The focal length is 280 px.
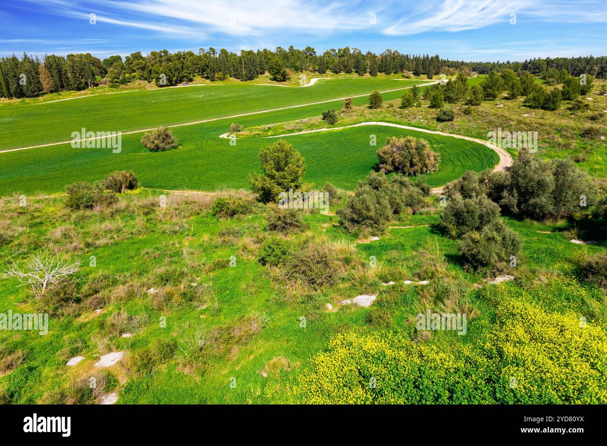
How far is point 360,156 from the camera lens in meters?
42.7

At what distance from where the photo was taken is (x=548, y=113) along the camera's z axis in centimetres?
5341

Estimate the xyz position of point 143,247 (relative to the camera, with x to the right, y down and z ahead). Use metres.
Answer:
(-9.45, 1.47, 16.61)

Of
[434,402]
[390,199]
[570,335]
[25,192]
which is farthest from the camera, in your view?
[25,192]

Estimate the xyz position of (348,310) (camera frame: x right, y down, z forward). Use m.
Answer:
(1.74, 3.42, 11.02)

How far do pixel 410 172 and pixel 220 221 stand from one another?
81.2ft

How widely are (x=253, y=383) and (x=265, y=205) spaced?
715 inches

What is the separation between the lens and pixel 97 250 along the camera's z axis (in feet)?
53.5

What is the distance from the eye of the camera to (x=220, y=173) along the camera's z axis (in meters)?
38.4

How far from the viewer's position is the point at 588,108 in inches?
2073

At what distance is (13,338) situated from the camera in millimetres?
9750

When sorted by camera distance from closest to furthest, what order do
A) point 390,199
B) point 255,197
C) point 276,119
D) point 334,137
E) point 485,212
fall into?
point 485,212, point 390,199, point 255,197, point 334,137, point 276,119

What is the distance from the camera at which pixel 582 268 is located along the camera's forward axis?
38.8 feet

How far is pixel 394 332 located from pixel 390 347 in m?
0.89

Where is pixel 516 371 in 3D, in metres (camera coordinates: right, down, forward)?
(5.68, 3.96, 7.52)

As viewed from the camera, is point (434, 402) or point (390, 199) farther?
point (390, 199)

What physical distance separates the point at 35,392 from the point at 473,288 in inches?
600

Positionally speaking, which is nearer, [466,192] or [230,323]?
[230,323]

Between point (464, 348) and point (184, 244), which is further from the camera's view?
point (184, 244)

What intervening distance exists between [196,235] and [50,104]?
95.4 m

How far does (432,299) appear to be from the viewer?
1113 cm

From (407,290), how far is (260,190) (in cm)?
1740

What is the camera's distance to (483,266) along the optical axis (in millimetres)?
13023
